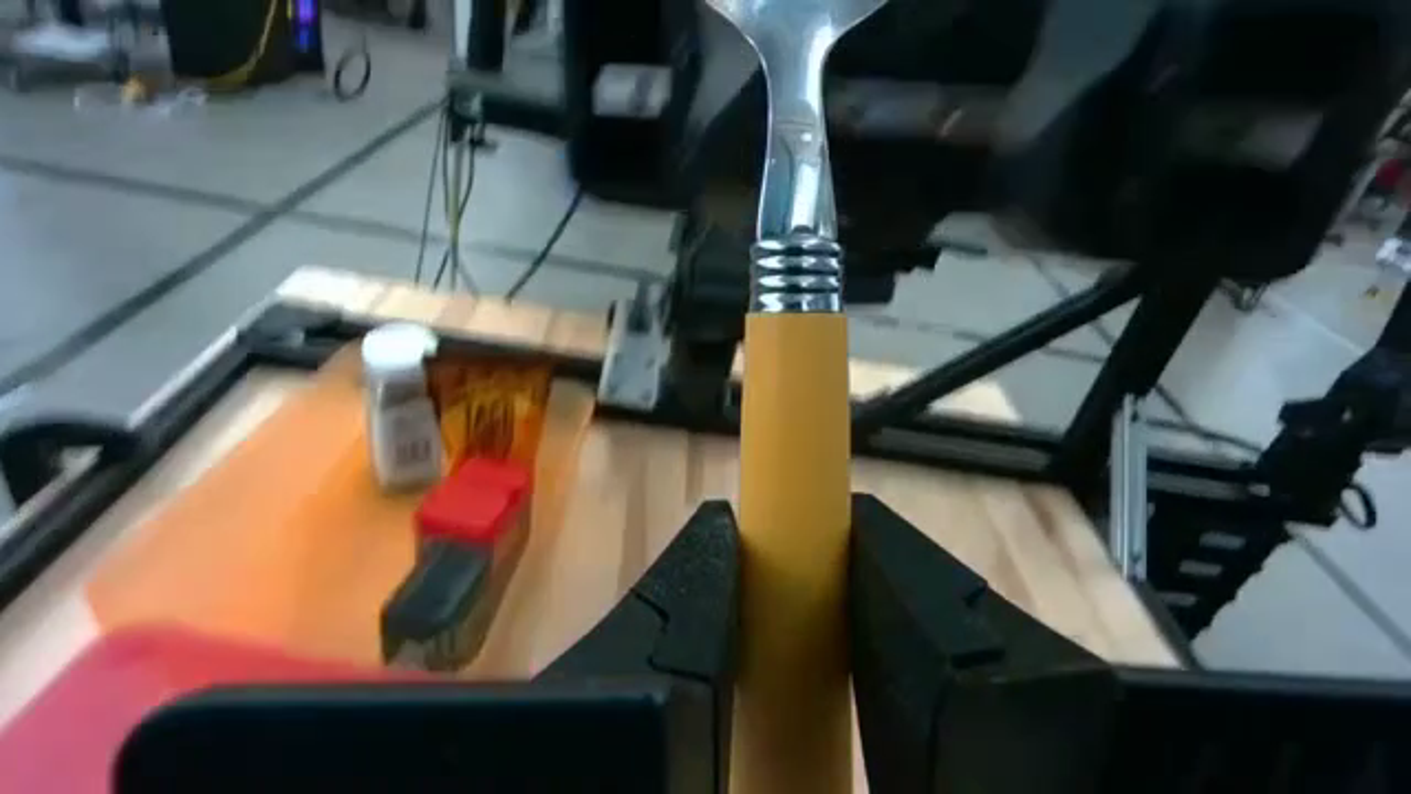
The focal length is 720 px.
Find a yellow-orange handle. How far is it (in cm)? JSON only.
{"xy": [790, 757], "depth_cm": 8.7}
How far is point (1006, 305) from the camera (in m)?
3.31
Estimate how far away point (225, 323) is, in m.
2.19
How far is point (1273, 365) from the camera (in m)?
3.44
